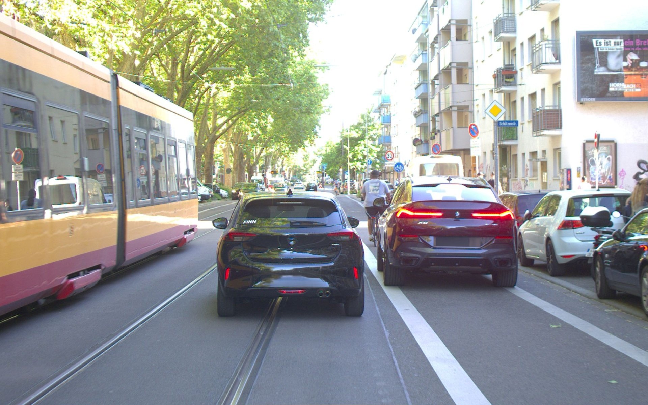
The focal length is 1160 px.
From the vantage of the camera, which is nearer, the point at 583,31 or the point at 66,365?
the point at 66,365

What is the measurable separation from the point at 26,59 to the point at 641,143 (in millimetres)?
37384

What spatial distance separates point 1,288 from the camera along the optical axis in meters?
10.8

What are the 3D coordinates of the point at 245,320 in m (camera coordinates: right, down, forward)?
(-0.86, 1.37, 13.08)

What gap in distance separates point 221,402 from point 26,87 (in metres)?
4.93

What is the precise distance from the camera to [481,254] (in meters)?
16.6

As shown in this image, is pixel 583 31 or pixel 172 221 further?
pixel 583 31

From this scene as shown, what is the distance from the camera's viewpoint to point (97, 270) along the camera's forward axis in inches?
604

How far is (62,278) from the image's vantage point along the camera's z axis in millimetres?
13132

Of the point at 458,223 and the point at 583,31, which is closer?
the point at 458,223

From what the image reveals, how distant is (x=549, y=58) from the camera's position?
159 ft

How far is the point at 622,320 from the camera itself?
13648 millimetres

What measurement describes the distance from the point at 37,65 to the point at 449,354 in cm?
541

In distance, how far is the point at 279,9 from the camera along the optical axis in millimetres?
51980

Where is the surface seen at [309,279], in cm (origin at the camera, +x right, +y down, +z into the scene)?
(-14, 88, 1255)

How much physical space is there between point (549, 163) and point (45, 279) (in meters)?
42.6

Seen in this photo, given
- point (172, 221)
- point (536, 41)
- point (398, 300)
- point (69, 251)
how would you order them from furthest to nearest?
point (536, 41) → point (172, 221) → point (398, 300) → point (69, 251)

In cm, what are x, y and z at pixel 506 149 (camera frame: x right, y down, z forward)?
(1035, -274, 6481)

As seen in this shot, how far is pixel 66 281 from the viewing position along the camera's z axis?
1339 centimetres

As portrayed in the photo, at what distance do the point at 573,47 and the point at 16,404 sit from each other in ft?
138

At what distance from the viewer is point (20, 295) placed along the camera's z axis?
1144 cm

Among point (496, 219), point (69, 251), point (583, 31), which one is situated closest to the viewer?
point (69, 251)

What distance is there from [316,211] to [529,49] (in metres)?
46.8
